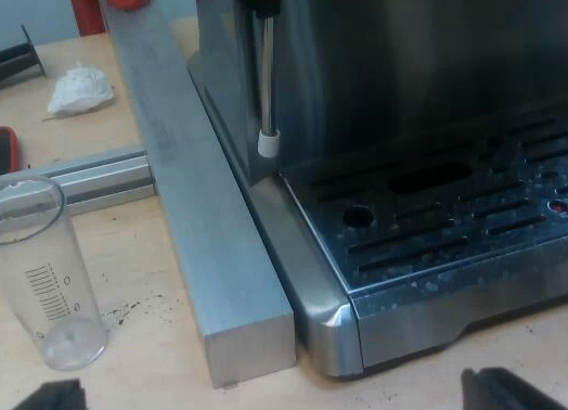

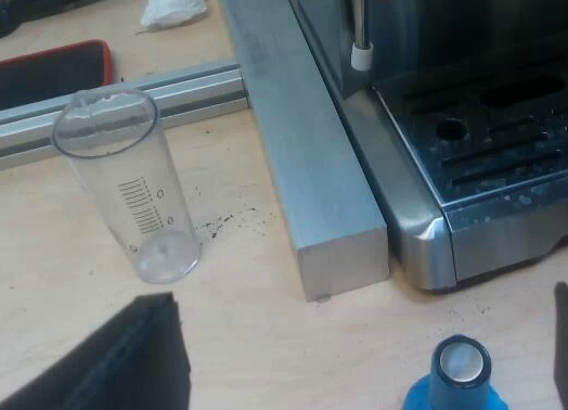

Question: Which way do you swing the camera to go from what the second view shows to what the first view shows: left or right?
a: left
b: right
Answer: b

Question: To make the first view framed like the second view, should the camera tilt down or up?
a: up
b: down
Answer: b

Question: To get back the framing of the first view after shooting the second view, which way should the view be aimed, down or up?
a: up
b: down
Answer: a

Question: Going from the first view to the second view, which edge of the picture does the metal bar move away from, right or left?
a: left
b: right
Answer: a

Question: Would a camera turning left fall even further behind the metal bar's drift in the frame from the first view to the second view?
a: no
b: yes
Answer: b

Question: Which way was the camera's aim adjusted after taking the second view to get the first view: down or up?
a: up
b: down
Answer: a

